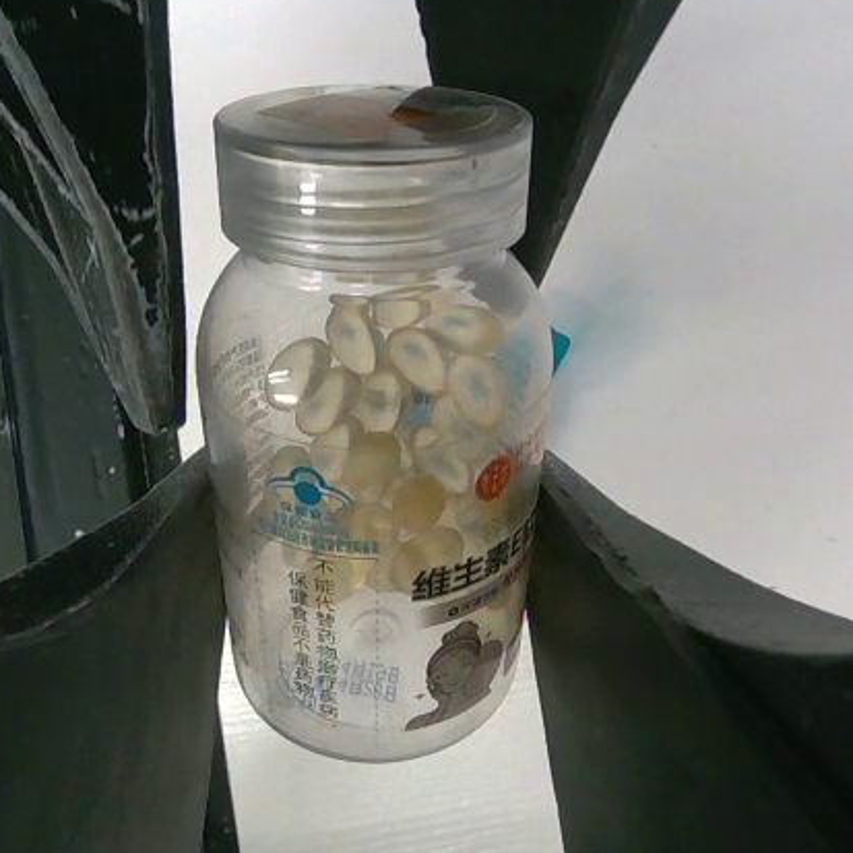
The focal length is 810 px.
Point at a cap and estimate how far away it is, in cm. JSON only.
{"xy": [341, 176], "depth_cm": 8.9}
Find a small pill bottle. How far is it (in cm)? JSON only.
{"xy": [372, 341], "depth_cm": 9.7}
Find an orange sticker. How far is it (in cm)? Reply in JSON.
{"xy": [496, 471], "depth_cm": 10.7}
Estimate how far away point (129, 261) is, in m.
0.096
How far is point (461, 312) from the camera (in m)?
0.100
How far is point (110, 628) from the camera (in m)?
0.078
